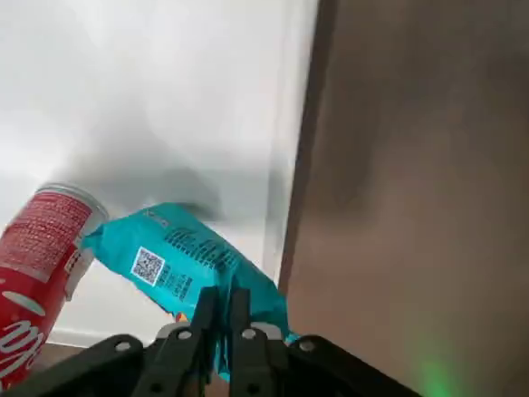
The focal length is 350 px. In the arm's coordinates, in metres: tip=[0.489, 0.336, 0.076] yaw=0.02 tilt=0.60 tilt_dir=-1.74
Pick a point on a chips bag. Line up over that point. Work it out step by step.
Chips bag: pixel (186, 256)
Spot straight below the gripper: (246, 191)
Error right in the picture ~ -0.020 m
Error up in the picture ~ 0.014 m (measured in the arm's xy plane; from this camera angle, the point appears below the landing spot)
Picture right, in the arm's axes = (cos(yaw), sin(yaw)) = (cos(0.02), sin(0.02)) = (1.000, 0.020)
Picture up, in the arm's axes = (-sin(yaw), cos(yaw)) = (-0.020, 1.000)
Move = error right * picture right + error up * picture up = -0.020 * (1.000, 0.020) + 0.014 * (-0.020, 1.000) = (-0.020, 0.014) m
Goal = tip + move = (0.489, 0.336) + (-0.020, 0.014) = (0.469, 0.350) m
Length of the move = sqrt((-0.020)**2 + 0.014**2) = 0.024 m
Already lined up (within 0.02 m)? 0.024 >= 0.02, so no
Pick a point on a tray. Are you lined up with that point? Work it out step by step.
Tray: pixel (137, 62)
Spot straight below the gripper: (246, 191)
Error right in the picture ~ -0.050 m
Error up in the picture ~ 0.080 m
Picture right, in the arm's axes = (cos(yaw), sin(yaw)) = (cos(0.02), sin(0.02)) = (1.000, 0.020)
Picture up, in the arm's axes = (-sin(yaw), cos(yaw)) = (-0.020, 1.000)
Move = error right * picture right + error up * picture up = -0.050 * (1.000, 0.020) + 0.080 * (-0.020, 1.000) = (-0.052, 0.079) m
Goal = tip + move = (0.489, 0.336) + (-0.052, 0.079) = (0.437, 0.415) m
Length of the move = sqrt((-0.052)**2 + 0.079**2) = 0.095 m
Lined up (within 0.02 m)? 0.095 >= 0.02, so no
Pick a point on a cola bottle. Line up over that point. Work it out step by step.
Cola bottle: pixel (17, 272)
Spot straight below the gripper: (246, 191)
Error right in the picture ~ -0.110 m
Error up in the picture ~ -0.007 m
Picture right, in the arm's axes = (cos(yaw), sin(yaw)) = (cos(0.02), sin(0.02)) = (1.000, 0.020)
Picture up, in the arm's axes = (-sin(yaw), cos(yaw)) = (-0.020, 1.000)
Move = error right * picture right + error up * picture up = -0.110 * (1.000, 0.020) + (-0.007) * (-0.020, 1.000) = (-0.110, -0.009) m
Goal = tip + move = (0.489, 0.336) + (-0.110, -0.009) = (0.379, 0.327) m
Length of the move = sqrt((-0.110)**2 + (-0.009)**2) = 0.110 m
Already lined up (within 0.02 m)? 0.110 >= 0.02, so no
